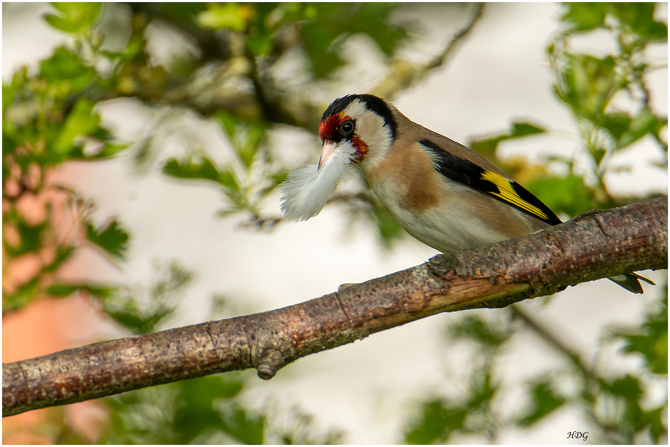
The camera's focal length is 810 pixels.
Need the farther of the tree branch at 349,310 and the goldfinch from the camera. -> goldfinch
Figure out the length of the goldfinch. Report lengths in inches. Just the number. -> 5
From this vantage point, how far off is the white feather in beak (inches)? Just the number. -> 10
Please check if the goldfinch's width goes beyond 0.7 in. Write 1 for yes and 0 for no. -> 1
